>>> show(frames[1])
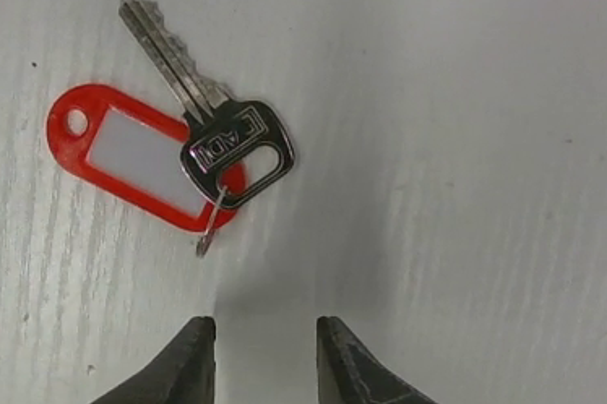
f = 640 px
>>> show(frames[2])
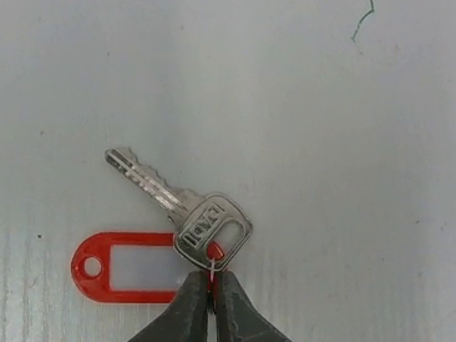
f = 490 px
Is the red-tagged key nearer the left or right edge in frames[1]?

left

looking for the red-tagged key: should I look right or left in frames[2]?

left

